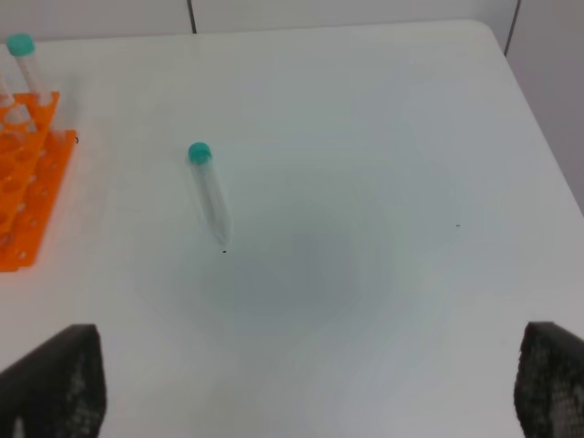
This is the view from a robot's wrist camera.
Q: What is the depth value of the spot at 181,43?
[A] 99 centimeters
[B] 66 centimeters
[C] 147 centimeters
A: [B]
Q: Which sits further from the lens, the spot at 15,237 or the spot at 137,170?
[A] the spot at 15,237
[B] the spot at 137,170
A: [B]
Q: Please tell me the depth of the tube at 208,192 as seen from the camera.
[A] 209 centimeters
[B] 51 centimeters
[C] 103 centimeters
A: [B]
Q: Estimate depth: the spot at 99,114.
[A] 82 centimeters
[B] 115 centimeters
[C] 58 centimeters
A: [C]
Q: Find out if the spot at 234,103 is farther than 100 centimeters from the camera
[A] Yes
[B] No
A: [B]
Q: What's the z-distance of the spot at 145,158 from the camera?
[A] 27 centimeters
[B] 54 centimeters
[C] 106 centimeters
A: [B]
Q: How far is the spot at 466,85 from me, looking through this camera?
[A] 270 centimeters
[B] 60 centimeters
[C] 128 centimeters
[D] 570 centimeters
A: [B]
